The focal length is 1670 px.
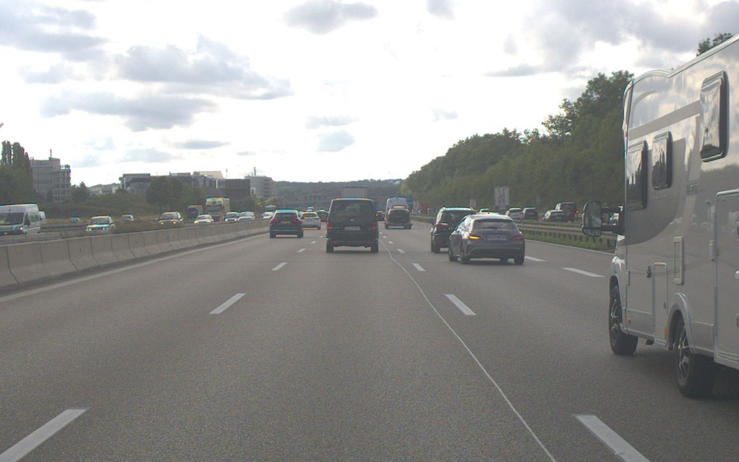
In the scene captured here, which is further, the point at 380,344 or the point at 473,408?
the point at 380,344

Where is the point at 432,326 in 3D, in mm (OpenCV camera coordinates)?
(810, 1220, 21378)

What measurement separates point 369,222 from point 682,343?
1722 inches

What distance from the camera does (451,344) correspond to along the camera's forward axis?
18.8m

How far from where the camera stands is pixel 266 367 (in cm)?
1584

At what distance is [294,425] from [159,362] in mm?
5018

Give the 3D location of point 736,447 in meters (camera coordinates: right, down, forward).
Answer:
(2.37, 1.39, 10.80)

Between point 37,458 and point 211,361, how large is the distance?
653 centimetres

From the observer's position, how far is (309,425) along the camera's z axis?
11.8 meters

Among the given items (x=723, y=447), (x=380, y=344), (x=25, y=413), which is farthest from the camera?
(x=380, y=344)

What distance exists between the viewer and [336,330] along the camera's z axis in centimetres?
2091

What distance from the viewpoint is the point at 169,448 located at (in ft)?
35.0

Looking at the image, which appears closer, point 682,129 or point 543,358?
point 682,129

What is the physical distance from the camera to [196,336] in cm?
1968

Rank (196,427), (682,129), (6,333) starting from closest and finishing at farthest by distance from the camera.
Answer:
(196,427) → (682,129) → (6,333)

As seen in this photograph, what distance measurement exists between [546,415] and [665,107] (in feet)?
13.0

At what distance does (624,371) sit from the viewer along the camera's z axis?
620 inches

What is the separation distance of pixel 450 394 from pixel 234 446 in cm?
346

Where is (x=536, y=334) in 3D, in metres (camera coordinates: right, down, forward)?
(2.04, 1.25, 20.42)

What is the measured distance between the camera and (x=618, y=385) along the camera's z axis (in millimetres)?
14614

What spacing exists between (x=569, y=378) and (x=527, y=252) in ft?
102

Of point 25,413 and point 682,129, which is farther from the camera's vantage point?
point 682,129

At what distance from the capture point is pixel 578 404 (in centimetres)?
1308
